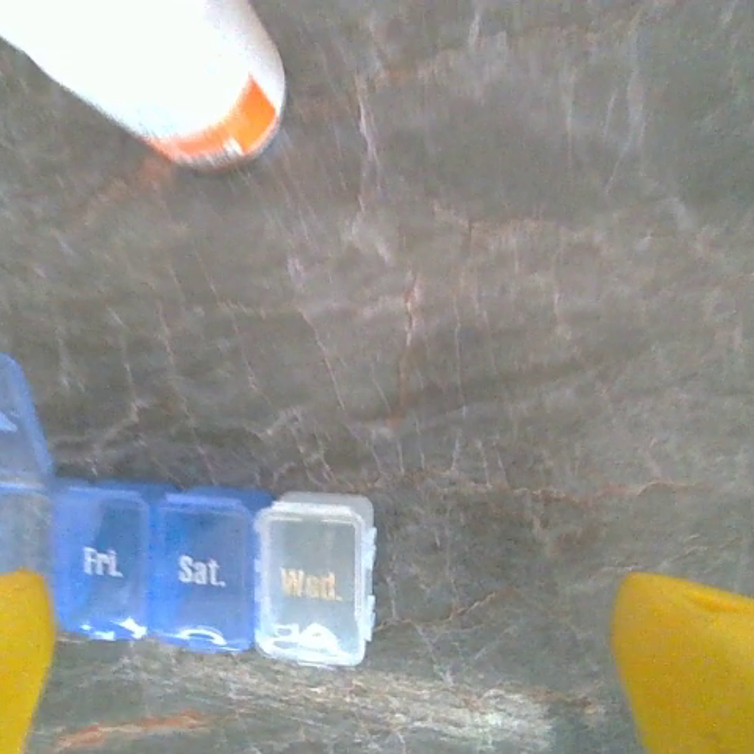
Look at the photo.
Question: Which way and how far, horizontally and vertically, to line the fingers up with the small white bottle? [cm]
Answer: Needs 3.0 cm to the left and 7.3 cm up to point at the small white bottle.

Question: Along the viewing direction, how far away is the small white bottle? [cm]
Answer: Roughly 12.7 cm from the viewpoint.

